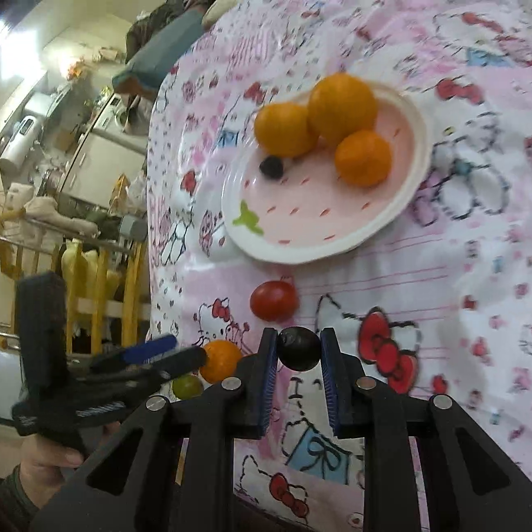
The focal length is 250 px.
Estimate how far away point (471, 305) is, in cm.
11.5
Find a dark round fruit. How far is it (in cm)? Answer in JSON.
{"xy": [298, 344], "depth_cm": 11.1}
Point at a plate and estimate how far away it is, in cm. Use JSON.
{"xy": [305, 217], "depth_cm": 21.0}
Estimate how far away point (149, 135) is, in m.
0.38
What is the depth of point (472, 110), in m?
0.12
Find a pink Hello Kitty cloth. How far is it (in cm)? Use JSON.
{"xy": [498, 292], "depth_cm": 10.7}
